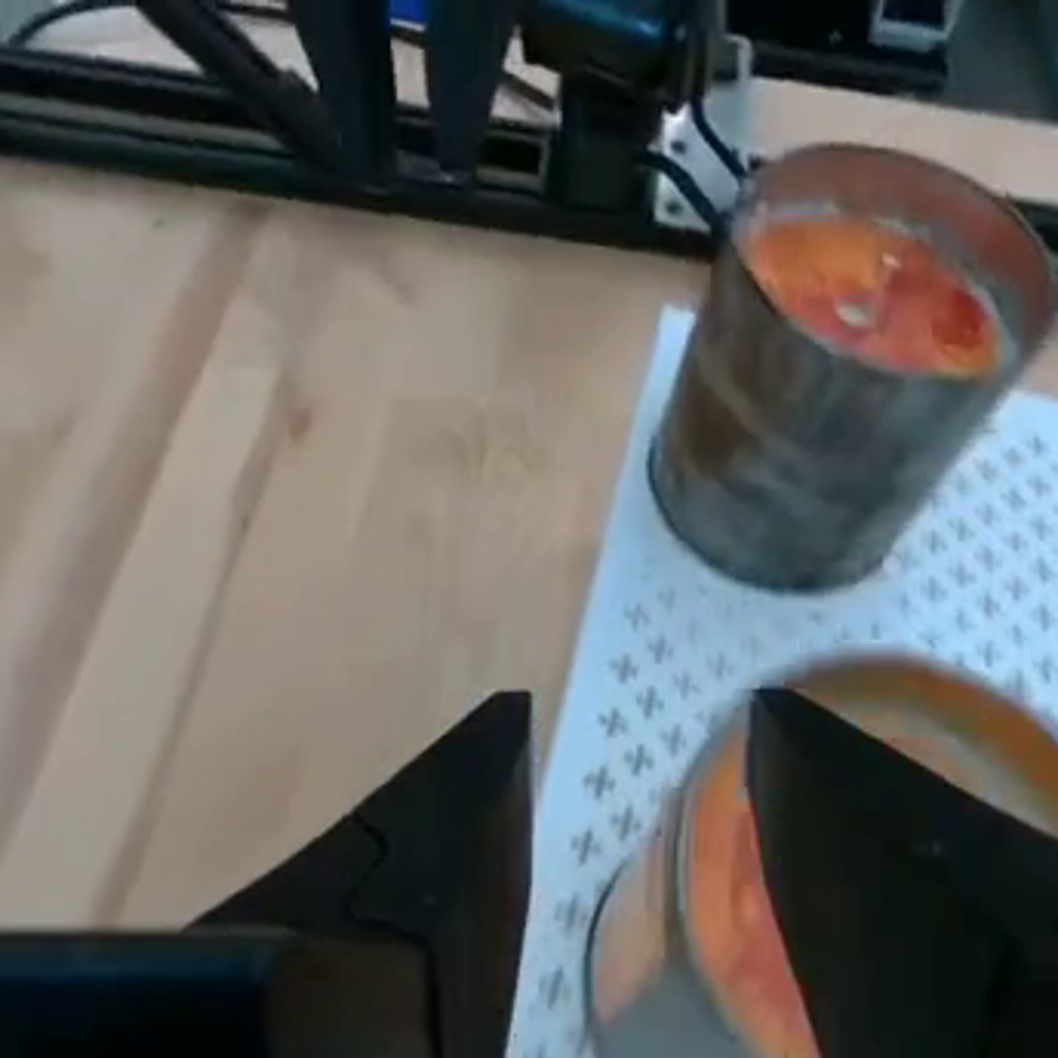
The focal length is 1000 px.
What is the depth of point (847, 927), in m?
0.08
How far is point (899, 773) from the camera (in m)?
0.08
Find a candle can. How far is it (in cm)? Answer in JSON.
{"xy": [884, 296], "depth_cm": 23.5}
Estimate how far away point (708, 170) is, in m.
0.55
